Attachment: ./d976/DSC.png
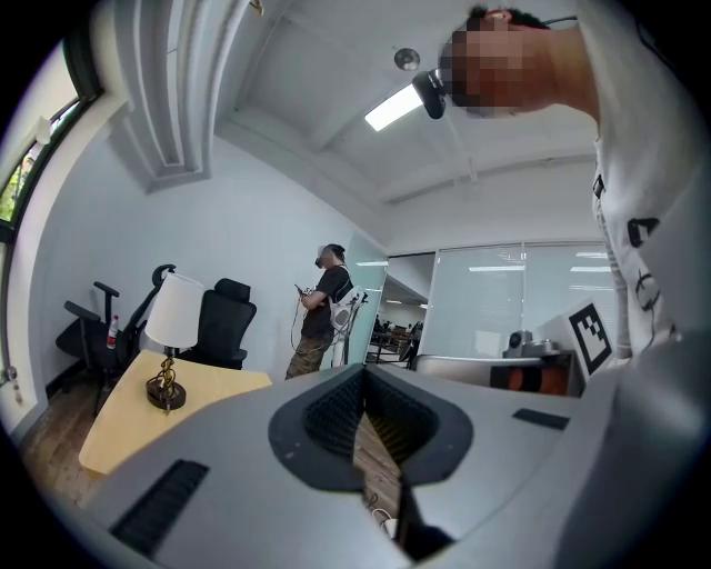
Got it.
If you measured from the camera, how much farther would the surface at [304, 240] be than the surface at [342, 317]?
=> 0.67 m.
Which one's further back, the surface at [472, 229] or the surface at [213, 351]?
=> The surface at [472, 229].
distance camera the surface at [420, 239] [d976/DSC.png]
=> 2.42 m.
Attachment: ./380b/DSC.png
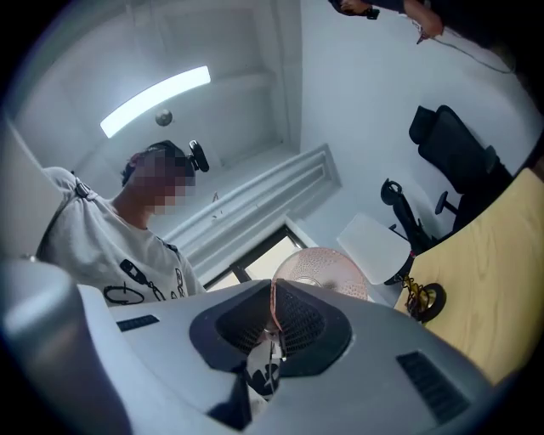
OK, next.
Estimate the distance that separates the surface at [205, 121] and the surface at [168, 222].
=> 1.64 m.
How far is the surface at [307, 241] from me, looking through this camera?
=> 1.52 m.
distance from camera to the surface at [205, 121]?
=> 1.53 m.
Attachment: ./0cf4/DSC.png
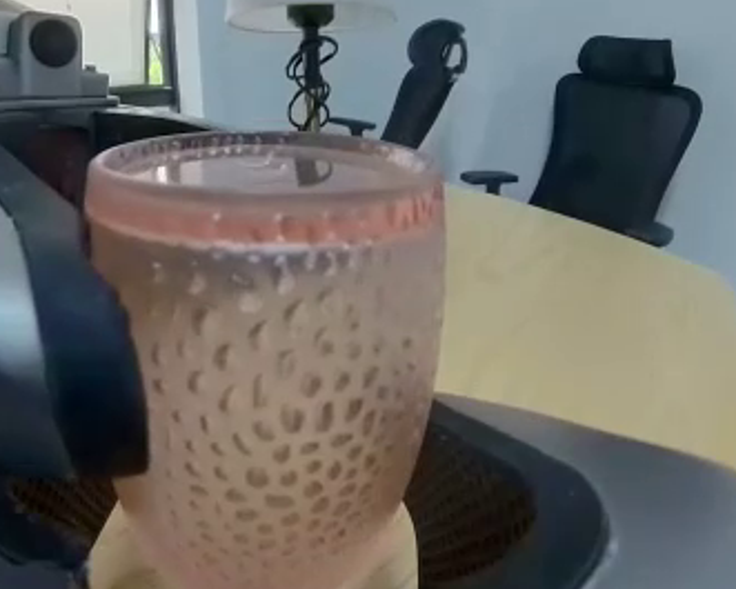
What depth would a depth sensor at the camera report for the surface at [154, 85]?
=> 1.06 m.
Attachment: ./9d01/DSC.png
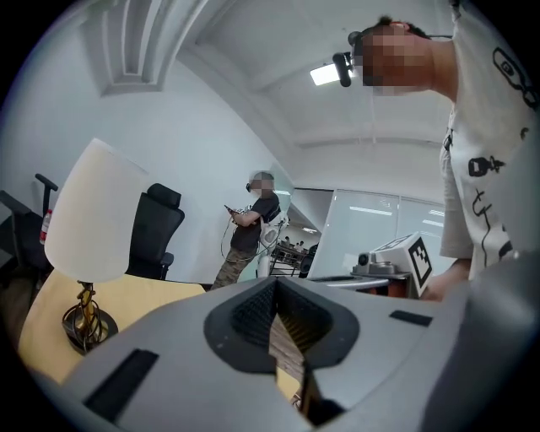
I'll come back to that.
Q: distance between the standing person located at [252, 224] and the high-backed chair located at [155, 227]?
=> 0.91 m.
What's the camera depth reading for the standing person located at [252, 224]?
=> 1.06 m.
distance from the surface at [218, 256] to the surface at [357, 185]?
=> 2.47 m.
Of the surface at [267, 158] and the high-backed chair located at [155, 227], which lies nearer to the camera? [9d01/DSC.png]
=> The high-backed chair located at [155, 227].
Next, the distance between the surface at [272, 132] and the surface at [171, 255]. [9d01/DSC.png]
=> 2.41 m.
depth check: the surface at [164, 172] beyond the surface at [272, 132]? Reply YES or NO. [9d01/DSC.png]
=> NO.
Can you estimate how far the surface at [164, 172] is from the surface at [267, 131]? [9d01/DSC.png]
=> 1.79 m.
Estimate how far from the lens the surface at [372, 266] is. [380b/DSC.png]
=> 0.27 m.
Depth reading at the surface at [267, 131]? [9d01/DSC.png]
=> 2.05 m.
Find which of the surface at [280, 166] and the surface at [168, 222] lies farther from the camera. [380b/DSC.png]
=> The surface at [168, 222].
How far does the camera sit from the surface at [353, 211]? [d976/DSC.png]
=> 2.42 m.
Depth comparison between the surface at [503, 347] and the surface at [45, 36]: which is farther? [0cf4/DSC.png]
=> The surface at [503, 347].
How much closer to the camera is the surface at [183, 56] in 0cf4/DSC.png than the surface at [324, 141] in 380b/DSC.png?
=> 0.59 m.
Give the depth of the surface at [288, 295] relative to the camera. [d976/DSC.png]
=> 1.78 m.
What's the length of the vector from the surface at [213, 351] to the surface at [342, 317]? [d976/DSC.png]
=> 1.17 m.
